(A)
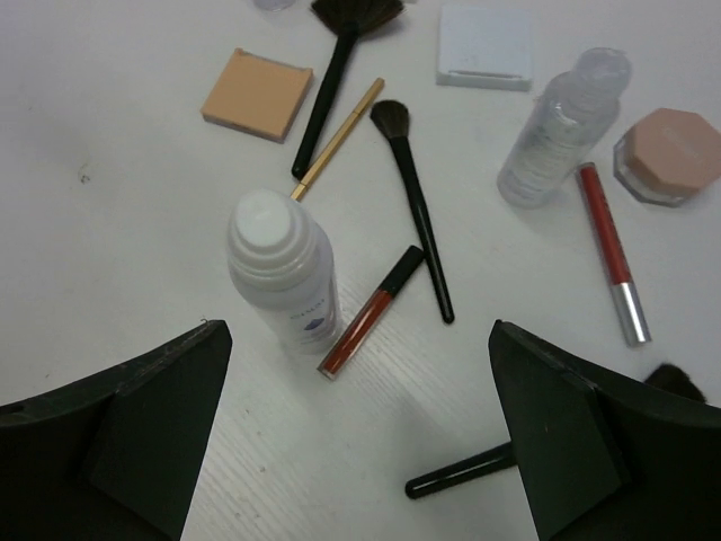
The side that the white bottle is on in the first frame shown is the right.
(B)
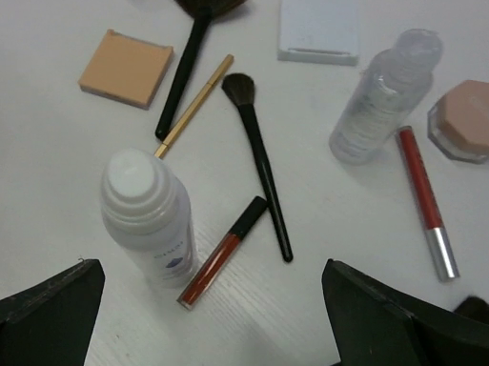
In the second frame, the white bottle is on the right.
